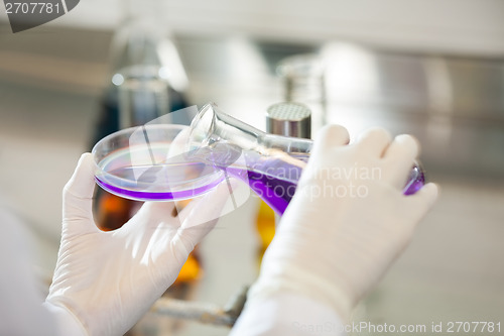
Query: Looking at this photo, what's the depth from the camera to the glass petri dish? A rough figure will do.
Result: about 0.70 metres
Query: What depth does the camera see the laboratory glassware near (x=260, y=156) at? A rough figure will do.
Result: about 0.65 metres
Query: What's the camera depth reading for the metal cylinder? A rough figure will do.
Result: about 0.69 metres
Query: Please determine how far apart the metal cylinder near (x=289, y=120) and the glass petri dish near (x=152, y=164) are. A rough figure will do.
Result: about 0.10 metres
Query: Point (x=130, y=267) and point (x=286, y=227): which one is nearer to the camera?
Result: point (x=286, y=227)
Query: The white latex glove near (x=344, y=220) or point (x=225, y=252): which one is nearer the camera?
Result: the white latex glove near (x=344, y=220)
